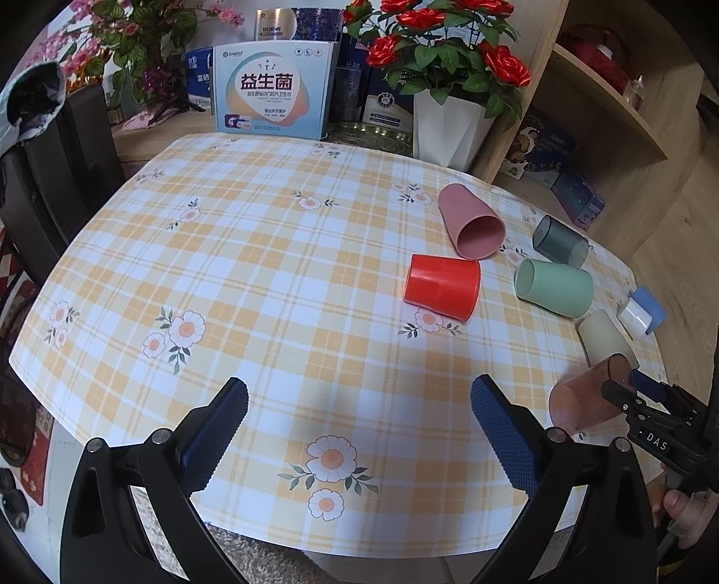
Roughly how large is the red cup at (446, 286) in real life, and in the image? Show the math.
Physical size ~ 6.9 cm
Opposite edges: (406, 279), (478, 293)
Apparent size = sqrt((478 - 406)**2 + (293 - 279)**2) = 73 px
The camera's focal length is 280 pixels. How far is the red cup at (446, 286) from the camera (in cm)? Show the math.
Depth = focal length * physical size / apparent size = 280 * 6.9 / 73 = 26.5 cm
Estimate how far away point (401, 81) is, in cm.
36.5
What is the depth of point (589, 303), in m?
0.275
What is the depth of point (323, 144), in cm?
47.9
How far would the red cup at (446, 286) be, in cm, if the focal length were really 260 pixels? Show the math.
Depth = focal length * physical size / apparent size = 260 * 6.9 / 73 = 24.6 cm
